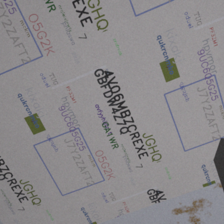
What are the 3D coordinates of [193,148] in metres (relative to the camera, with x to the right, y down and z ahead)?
(0.064, 0.028, 0.187)

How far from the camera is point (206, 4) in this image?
156mm

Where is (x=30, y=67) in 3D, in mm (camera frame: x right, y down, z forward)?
(-56, -31, 173)

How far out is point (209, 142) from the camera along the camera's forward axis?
0.609 feet

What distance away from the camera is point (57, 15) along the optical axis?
0.162 meters

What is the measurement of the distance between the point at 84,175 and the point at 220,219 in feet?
0.407

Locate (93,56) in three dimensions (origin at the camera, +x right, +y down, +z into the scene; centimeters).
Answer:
(-1.3, -3.8, 16.9)

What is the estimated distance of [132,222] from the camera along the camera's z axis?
0.693 feet

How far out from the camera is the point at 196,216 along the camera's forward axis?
0.207 m

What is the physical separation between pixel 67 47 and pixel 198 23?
3.55 inches

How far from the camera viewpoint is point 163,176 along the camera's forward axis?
0.196 m

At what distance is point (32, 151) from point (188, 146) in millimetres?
122

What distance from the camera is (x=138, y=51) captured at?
0.167m

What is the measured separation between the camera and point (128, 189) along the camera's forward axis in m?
0.201

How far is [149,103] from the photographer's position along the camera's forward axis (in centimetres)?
17.8
